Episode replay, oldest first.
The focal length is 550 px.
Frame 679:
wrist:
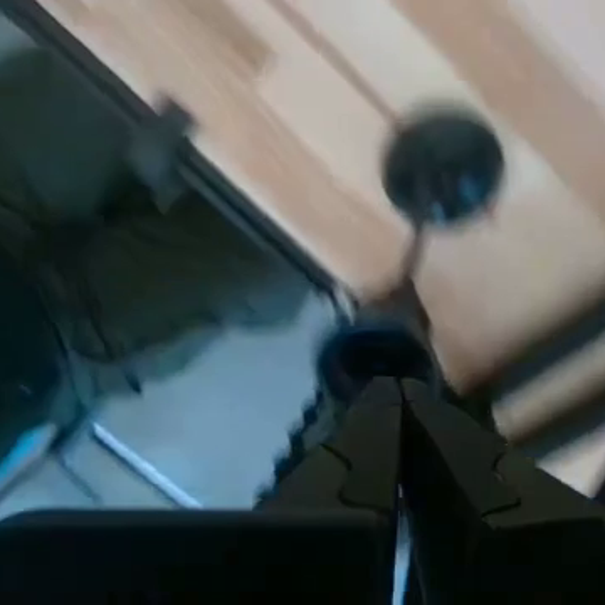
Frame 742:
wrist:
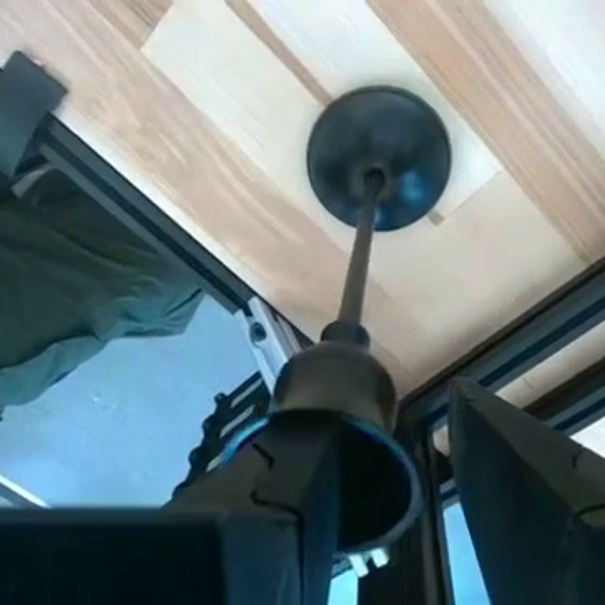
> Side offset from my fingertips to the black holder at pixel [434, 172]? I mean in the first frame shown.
About 3.7cm right.
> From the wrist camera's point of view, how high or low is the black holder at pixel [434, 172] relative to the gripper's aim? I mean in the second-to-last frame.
1.9cm up in the wrist view.
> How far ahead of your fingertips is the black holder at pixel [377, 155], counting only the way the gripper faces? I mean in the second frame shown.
It's 15.7cm.
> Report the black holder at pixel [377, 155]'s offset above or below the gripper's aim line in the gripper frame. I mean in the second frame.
Moving 3.3cm up aligns it.
